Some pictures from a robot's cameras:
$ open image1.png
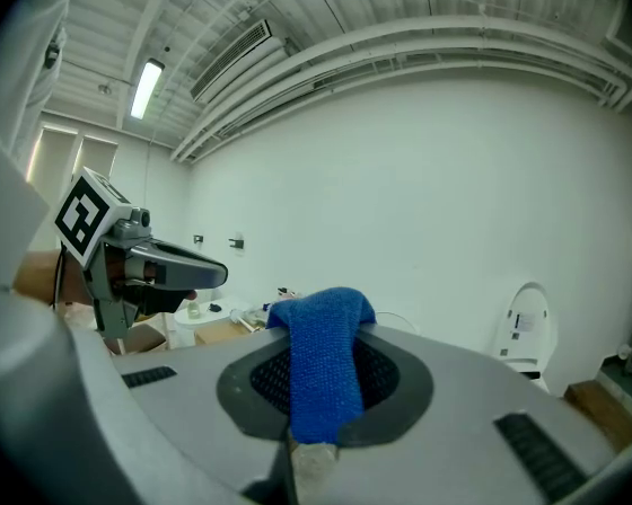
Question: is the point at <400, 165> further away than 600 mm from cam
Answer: yes

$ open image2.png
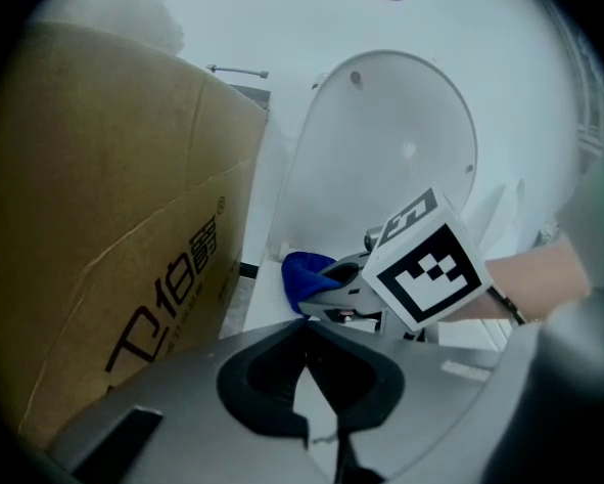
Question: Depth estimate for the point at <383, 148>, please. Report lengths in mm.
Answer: around 201 mm

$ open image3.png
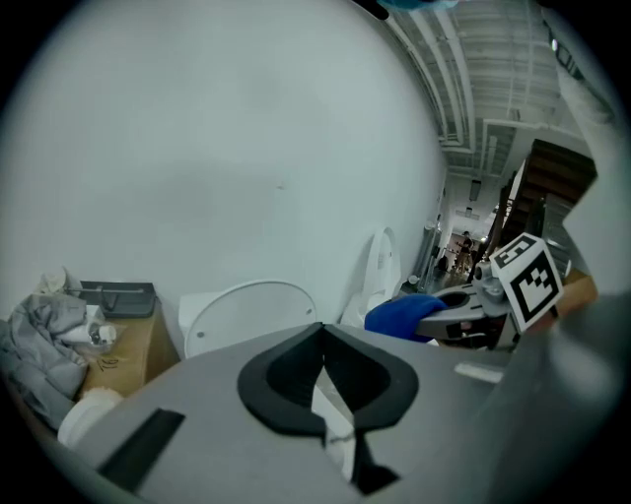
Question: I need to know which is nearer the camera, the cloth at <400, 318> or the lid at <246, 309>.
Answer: the cloth

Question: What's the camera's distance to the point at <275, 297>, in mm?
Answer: around 340 mm

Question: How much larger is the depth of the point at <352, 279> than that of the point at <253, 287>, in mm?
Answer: around 677 mm

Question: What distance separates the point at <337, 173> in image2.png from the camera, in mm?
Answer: around 221 mm

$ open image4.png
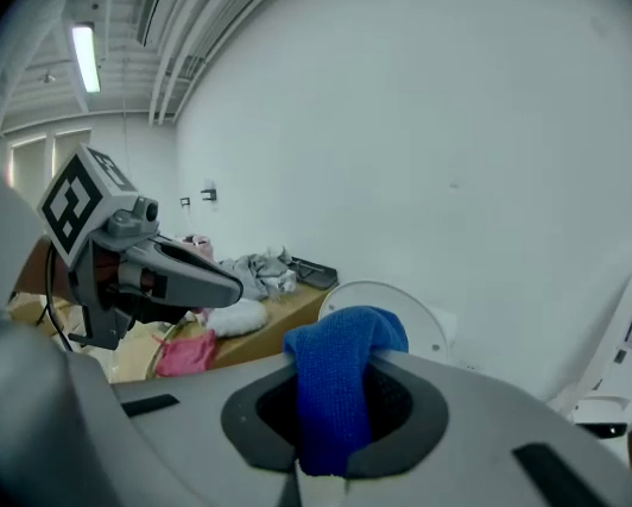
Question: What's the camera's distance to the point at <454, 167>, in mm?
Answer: around 401 mm

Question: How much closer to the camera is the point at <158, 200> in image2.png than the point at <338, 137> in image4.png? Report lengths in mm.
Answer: 522 mm

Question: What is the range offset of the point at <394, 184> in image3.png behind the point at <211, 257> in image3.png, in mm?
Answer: around 571 mm

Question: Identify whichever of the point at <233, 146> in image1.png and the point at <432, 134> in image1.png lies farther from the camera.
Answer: the point at <233, 146> in image1.png

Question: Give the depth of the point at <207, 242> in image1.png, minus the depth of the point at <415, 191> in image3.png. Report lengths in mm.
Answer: 1094 mm

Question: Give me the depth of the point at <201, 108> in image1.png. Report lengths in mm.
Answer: around 1700 mm

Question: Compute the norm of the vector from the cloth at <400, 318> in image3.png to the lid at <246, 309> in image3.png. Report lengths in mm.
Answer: around 297 mm

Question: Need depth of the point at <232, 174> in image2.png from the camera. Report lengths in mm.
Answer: around 277 mm

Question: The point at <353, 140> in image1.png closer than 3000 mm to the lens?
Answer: yes

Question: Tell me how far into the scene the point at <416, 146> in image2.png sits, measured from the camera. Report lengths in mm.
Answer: around 196 mm

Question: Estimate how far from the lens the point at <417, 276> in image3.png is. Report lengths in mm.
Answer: around 1973 mm

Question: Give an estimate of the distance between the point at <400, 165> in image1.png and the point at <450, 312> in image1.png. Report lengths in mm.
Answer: around 1041 mm

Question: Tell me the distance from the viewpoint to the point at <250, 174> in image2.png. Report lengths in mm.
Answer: around 402 mm

